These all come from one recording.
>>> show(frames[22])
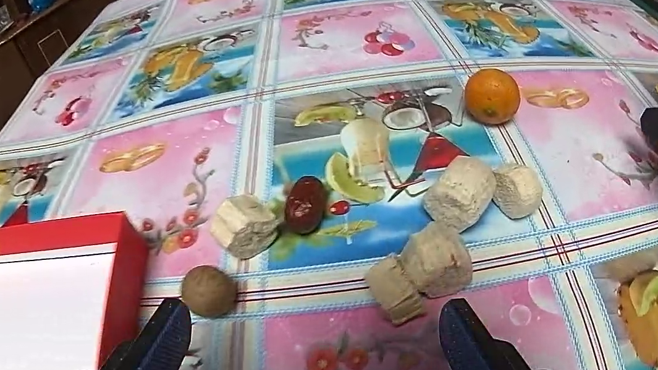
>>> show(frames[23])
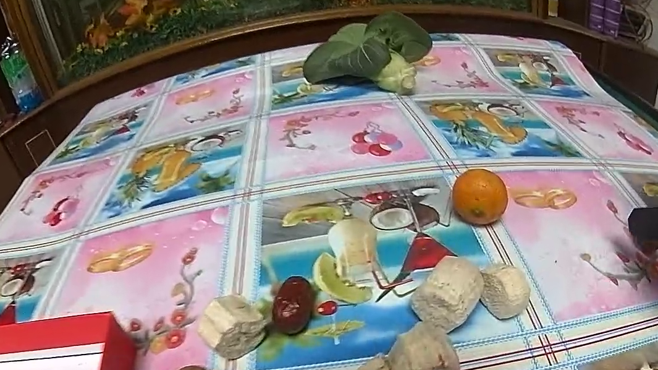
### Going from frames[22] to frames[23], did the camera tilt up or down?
up

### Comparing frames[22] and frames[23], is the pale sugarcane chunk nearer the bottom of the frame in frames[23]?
yes

